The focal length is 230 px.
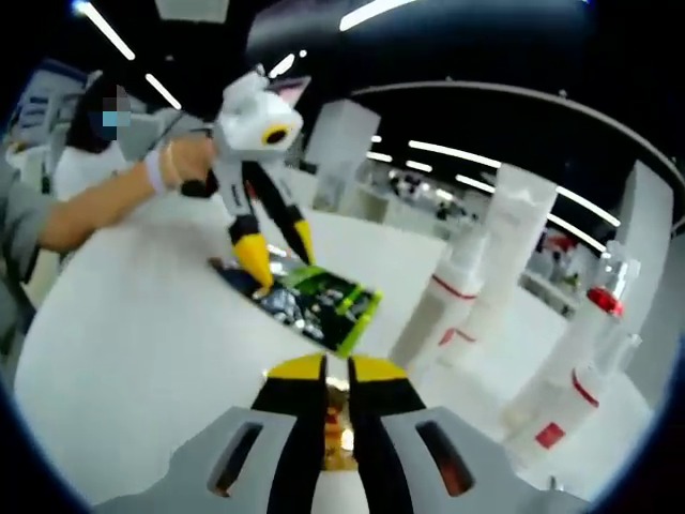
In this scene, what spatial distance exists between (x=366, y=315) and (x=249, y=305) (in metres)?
0.117

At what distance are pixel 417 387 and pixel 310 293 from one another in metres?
0.139

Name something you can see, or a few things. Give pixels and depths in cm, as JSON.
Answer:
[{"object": "gold packet", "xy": [340, 434], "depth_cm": 10.2}]

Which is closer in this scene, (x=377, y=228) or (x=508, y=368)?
(x=508, y=368)

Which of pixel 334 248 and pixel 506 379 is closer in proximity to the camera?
pixel 506 379

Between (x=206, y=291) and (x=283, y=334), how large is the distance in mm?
82

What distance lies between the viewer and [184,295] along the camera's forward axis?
0.162 metres

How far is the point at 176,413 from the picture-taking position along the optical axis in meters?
0.075

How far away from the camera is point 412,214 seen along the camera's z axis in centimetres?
280.2

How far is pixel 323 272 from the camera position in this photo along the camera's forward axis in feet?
0.941

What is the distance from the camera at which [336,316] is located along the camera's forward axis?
0.702 ft

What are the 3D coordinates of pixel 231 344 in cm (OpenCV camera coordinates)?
(-7.6, 6.2, 14.0)

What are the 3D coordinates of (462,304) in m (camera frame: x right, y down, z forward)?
(0.074, 0.029, 0.120)

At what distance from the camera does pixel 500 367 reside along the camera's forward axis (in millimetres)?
199

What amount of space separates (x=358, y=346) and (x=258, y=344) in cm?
8.3

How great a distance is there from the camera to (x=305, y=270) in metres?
0.276

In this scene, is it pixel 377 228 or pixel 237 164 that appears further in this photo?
pixel 377 228

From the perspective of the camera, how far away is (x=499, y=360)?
0.214 metres
